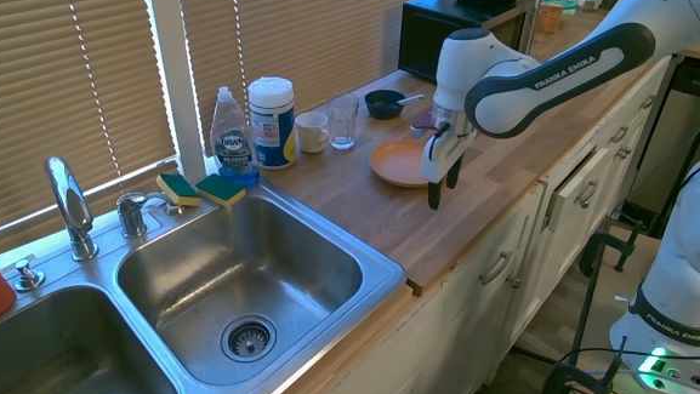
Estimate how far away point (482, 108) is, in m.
0.733
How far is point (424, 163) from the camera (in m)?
0.869
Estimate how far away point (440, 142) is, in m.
0.854
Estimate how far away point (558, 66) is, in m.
0.671
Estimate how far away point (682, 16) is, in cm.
61.3
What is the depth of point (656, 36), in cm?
62.6
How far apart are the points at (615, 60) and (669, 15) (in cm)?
7.9
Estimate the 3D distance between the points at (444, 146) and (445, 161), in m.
0.045
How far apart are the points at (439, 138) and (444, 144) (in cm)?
1.5
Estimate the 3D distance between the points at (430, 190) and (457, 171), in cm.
9.7
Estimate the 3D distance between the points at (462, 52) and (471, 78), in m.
0.047
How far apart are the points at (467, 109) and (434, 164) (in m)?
0.132
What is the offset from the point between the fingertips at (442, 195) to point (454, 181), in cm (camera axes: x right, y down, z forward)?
2.9, -2.9, 1.5
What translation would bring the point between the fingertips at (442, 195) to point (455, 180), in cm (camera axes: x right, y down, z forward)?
3.1, -3.1, 1.2
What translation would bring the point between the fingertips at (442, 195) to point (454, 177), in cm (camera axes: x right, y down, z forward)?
2.8, -3.7, 1.1
